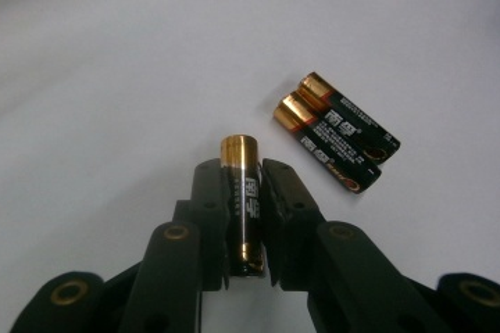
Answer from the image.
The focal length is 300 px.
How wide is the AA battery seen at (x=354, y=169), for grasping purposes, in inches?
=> 0.6 inches
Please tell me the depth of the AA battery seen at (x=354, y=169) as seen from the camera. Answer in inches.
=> 4.8 inches
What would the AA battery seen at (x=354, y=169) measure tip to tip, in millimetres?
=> 50 millimetres
